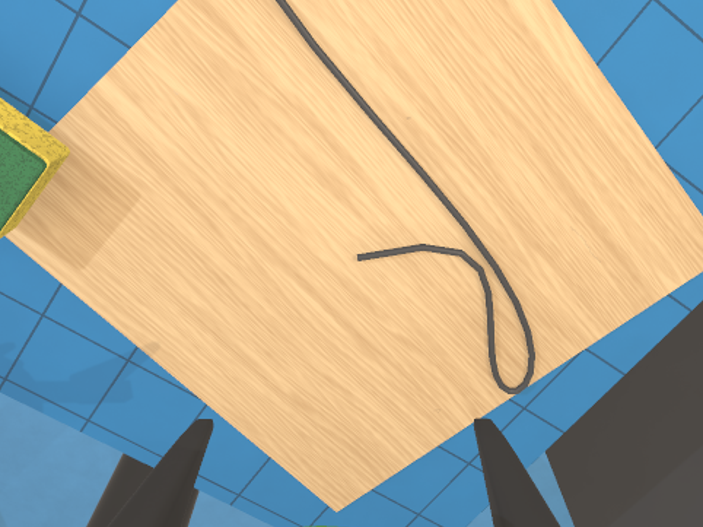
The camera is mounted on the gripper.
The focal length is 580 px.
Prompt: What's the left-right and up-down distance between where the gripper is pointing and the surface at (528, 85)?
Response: For a straight-on approach to the surface at (528, 85), shift the end effector 9.1 centimetres right and 6.2 centimetres up.

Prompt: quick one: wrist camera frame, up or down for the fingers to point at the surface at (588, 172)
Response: Per the wrist feed, pointing the jaws at the surface at (588, 172) needs a move up.

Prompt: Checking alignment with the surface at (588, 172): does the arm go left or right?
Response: Measured against the claw, the surface at (588, 172) lies right.

